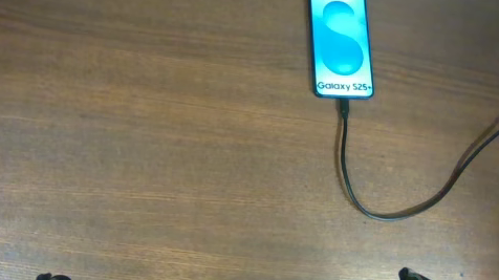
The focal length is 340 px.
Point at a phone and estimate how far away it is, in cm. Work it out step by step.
Location: (340, 29)
Endpoints: (312, 42), (369, 39)
Size in the image = sqrt((369 - 312)^2 + (42 - 39)^2) = 57 px
Real size: about 7.5 cm
Distance from the camera = focal length * real size / size in the image = 340 * 7.5 / 57 = 44.7 cm
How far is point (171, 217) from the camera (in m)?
0.367
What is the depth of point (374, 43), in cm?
44.2
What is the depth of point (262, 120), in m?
0.401
